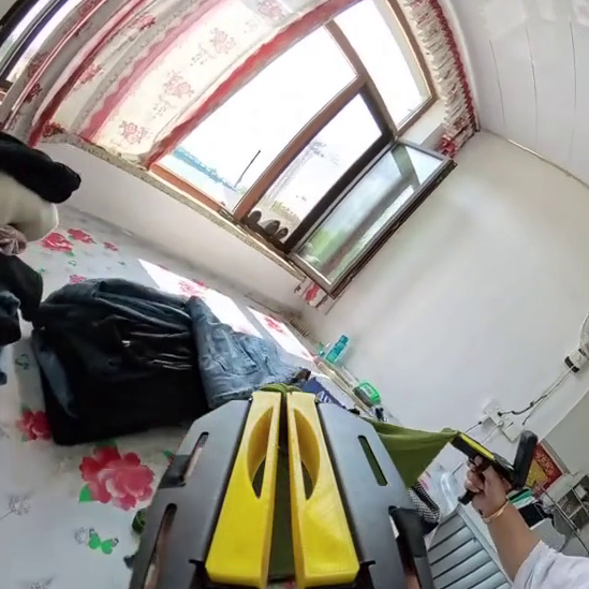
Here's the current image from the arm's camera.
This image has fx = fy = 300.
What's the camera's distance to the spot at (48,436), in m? Roughly 0.443 m from the viewpoint.
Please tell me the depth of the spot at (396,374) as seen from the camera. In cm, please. I'd say 238.4 cm.
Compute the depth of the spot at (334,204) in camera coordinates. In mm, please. Approximately 2784 mm.
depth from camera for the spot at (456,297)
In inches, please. Its depth is about 90.6 in.
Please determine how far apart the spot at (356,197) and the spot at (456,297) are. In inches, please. Roughly 50.6 in in a straight line.
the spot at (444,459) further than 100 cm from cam yes
